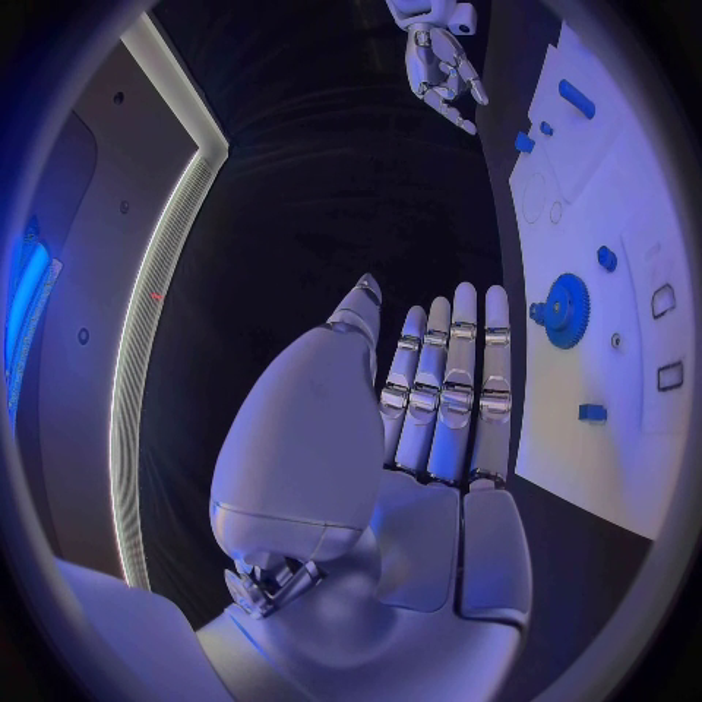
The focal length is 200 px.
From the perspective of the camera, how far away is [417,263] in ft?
2.148

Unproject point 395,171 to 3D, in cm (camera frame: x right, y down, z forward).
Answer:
(18.9, -65.8, 76.0)

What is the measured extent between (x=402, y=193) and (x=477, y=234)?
0.332 metres

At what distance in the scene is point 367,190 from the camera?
762 millimetres

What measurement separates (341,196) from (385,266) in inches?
14.47

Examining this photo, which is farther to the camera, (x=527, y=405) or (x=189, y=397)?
(x=189, y=397)

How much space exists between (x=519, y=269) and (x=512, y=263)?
25mm

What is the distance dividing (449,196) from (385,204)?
0.277 m

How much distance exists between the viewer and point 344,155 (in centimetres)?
84.7

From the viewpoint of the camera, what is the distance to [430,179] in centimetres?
71.8

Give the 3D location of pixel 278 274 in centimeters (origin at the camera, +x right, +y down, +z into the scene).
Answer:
(-31.0, -25.6, 76.5)

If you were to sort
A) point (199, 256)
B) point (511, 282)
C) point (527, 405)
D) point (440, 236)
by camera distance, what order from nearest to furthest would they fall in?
1. point (527, 405)
2. point (511, 282)
3. point (440, 236)
4. point (199, 256)

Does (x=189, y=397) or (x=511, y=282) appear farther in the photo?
(x=189, y=397)

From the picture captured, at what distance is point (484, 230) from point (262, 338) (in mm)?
932

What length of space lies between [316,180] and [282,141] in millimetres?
582

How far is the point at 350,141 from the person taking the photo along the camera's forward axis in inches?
34.30

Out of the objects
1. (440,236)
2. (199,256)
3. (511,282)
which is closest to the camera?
(511,282)

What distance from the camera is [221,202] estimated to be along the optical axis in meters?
0.994

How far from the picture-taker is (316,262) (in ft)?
2.421

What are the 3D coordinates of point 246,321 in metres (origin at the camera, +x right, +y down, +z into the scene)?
(-0.445, -0.103, 0.755)

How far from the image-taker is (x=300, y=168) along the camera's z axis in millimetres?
893

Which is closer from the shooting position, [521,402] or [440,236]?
[521,402]

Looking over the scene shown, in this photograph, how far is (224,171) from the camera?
43.19 inches
